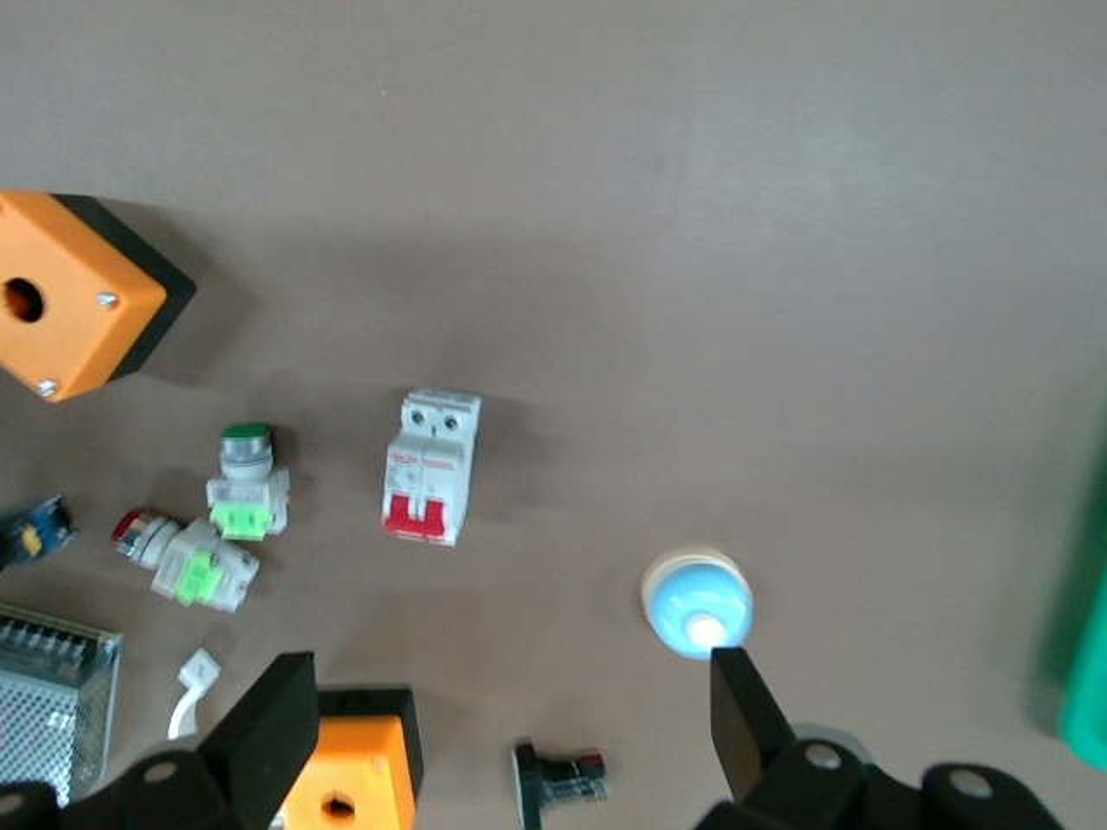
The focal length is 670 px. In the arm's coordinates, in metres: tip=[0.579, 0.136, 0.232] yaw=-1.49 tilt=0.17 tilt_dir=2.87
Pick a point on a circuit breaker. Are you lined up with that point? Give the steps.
Circuit breaker: at (428, 471)
Where the gripper would land: (559, 408)
Gap right in the image ≈ -0.062 m
Gap up in the image ≈ -0.016 m
Image right, in the arm's axes = (cos(yaw), sin(yaw)) = (cos(-1.49), sin(-1.49)) = (0.081, -0.997)
Image up, in the arm's axes = (-sin(yaw), cos(yaw)) = (0.997, 0.081)
Move = gap right × image right + gap up × image up = -0.062 × (0.081, -0.997) + (-0.016) × (0.997, 0.081) = (-0.021, 0.061) m
Goal = tip + move = (0.579, 0.136) + (-0.021, 0.061) = (0.558, 0.197) m
Distance to move = √((-0.021)² + 0.061²) = 0.065 m
Lined up (within 0.02 m)? 0.065 ≥ 0.02, so no
